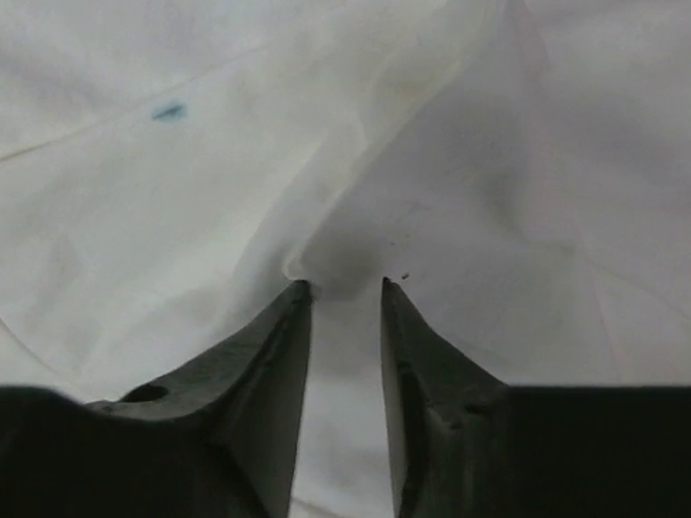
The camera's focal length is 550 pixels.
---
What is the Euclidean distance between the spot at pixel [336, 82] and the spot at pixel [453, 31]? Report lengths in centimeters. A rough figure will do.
about 3 centimeters
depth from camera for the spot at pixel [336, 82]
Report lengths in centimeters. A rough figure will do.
about 13 centimeters
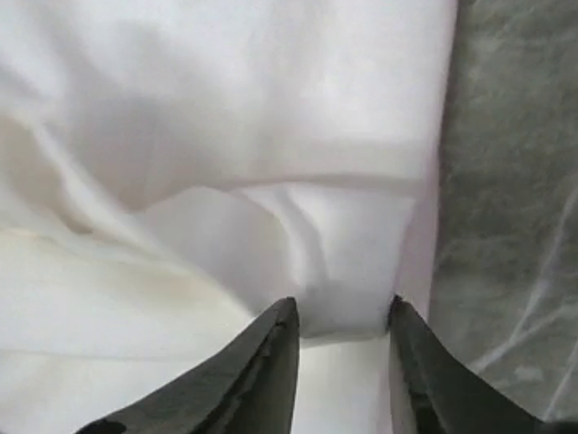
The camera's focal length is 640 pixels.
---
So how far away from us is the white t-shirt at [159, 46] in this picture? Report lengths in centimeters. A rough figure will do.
about 18 centimeters
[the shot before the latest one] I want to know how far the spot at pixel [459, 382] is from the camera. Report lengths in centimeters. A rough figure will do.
about 8 centimeters
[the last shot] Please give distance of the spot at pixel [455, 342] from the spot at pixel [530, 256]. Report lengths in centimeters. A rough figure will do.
about 4 centimeters
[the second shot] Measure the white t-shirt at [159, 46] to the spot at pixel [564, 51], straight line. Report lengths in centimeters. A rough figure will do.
about 11 centimeters
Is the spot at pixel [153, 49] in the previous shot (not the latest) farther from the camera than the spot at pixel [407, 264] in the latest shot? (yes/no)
no
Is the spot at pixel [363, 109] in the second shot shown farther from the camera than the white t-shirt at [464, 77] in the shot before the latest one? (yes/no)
yes
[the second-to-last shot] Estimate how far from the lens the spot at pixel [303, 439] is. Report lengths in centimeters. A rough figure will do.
about 18 centimeters
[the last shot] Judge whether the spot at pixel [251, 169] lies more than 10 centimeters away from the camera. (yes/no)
yes
